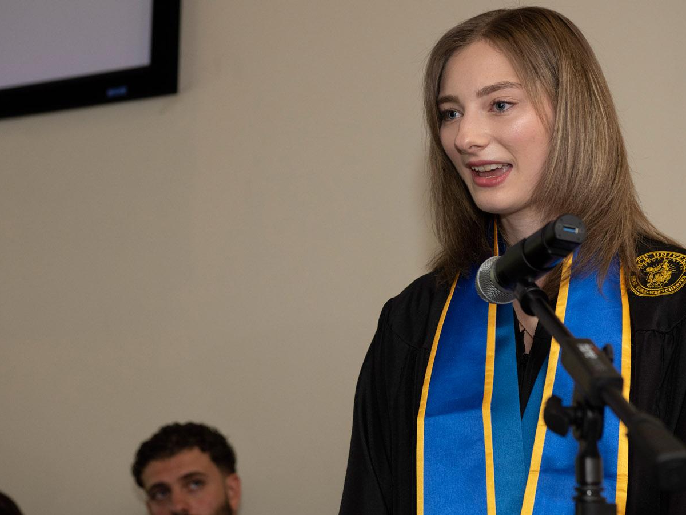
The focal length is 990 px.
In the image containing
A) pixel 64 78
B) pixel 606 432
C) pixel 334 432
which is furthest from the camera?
pixel 64 78

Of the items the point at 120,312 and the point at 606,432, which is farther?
the point at 120,312

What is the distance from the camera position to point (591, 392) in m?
1.04

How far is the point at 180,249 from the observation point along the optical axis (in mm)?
3439

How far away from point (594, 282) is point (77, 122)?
7.78ft

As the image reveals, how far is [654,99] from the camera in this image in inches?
111

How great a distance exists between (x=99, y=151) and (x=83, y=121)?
14 centimetres

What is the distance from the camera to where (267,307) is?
3.28 meters

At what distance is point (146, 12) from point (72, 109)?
46 centimetres

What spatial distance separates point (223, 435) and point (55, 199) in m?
1.12

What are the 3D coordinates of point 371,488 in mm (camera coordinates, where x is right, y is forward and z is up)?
(58, 2033, -470)

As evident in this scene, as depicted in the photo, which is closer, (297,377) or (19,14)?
(297,377)

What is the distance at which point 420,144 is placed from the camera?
10.3ft

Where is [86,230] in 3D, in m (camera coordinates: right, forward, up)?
(-0.94, 3.60, 0.10)

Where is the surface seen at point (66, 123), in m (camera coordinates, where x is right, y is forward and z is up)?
(-1.04, 3.69, 0.50)

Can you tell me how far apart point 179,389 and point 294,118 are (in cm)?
100

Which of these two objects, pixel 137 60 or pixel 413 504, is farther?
pixel 137 60

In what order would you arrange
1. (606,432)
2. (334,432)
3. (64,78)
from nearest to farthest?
(606,432)
(334,432)
(64,78)

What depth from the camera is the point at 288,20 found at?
3408 millimetres

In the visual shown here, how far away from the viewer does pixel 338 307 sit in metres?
3.17

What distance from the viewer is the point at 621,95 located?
9.35 ft

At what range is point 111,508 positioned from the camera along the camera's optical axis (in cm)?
337

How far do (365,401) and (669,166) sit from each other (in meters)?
1.20
